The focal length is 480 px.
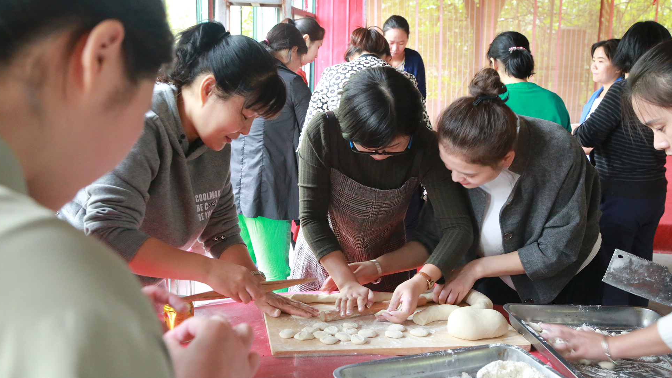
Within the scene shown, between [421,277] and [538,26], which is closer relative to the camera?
[421,277]

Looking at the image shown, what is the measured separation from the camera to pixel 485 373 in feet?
3.82

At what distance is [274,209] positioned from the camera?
118 inches

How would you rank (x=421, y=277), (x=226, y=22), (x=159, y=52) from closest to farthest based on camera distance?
1. (x=159, y=52)
2. (x=421, y=277)
3. (x=226, y=22)

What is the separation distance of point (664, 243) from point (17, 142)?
173 inches

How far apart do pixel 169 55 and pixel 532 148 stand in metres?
1.42

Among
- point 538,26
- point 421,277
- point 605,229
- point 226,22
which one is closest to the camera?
point 421,277

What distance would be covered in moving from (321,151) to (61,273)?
1.48 meters

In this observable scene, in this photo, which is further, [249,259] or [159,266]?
[249,259]

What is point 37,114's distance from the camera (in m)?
0.36

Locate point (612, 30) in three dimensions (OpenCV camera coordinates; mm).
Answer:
(3834, -2194, 6659)

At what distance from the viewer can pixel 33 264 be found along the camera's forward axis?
0.25 m

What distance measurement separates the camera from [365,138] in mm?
1523

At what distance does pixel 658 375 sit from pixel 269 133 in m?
2.38

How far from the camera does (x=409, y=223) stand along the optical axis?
2415mm

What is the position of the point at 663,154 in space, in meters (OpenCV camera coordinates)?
(1.57, -0.16, 2.30)

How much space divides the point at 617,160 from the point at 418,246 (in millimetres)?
1233

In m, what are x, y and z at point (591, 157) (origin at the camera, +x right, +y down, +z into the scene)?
(1.40, -0.17, 2.63)

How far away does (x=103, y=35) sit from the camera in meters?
0.37

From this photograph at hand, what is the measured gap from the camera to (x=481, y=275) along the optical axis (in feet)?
5.55

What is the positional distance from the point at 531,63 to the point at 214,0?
2.42 meters

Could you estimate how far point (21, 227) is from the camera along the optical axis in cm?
26

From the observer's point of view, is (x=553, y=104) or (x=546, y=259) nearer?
(x=546, y=259)
